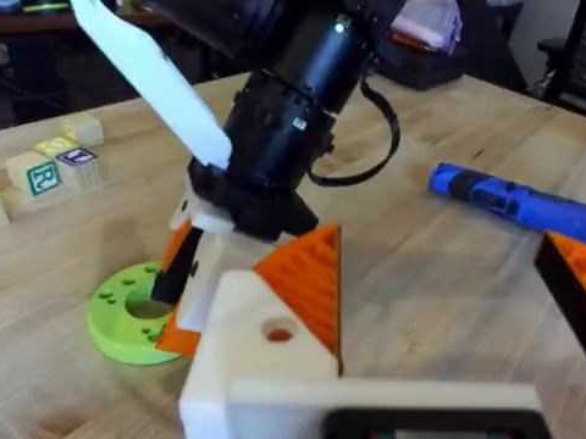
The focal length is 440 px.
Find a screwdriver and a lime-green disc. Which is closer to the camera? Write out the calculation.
Screwdriver: pixel (540, 211), depth ≈ 49.7 cm
Lime-green disc: pixel (125, 333), depth ≈ 31.7 cm
Compare the depths: 31.7 < 49.7
Answer: lime-green disc
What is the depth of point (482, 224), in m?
0.521
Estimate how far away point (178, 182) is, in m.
0.506
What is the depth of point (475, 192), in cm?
52.6
